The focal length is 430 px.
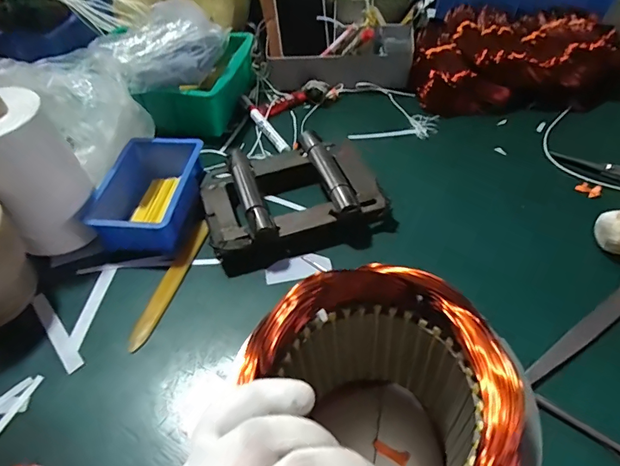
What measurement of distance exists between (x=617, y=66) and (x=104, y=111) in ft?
2.358

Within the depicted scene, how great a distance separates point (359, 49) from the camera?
2.186 ft

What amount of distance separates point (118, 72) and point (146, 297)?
30.0cm

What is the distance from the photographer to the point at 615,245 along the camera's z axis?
0.443 metres

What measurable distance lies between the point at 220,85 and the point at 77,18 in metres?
0.339

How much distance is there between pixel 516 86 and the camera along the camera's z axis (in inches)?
24.94

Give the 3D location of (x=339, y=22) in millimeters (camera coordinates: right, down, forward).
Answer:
(47, -335, 690)

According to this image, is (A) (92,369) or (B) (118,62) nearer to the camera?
(A) (92,369)

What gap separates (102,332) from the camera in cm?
43.3

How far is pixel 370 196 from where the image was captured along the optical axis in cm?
49.9

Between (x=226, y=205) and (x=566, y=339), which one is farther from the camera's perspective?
(x=226, y=205)

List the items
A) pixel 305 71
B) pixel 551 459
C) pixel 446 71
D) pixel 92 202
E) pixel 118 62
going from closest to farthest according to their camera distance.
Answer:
pixel 551 459
pixel 92 202
pixel 118 62
pixel 446 71
pixel 305 71

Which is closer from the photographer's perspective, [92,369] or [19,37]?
[92,369]

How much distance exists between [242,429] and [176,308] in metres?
0.298

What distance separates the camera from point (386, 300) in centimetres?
26.1

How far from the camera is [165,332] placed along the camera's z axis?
43.7 cm

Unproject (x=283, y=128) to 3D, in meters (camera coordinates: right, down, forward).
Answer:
(-0.039, -0.153, 0.636)

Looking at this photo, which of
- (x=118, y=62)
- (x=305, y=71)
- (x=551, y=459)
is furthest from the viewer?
(x=305, y=71)

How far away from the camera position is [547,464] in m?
0.330

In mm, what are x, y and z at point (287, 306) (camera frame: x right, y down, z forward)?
(-11, 38, 226)

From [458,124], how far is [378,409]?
0.437 m

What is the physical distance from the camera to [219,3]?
738mm

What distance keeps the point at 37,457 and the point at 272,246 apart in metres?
0.278
